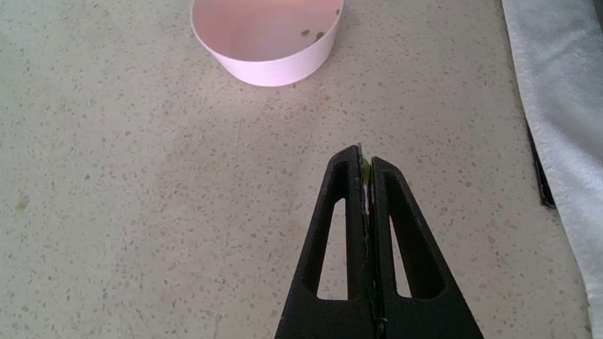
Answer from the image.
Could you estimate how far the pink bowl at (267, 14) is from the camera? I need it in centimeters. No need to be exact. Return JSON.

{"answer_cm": 41}

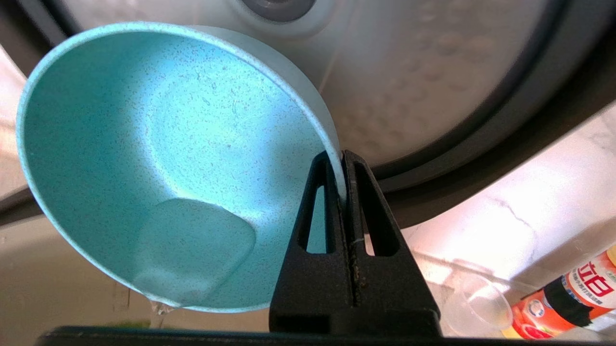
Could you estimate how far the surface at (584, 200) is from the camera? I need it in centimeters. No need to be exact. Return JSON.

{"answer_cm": 39}

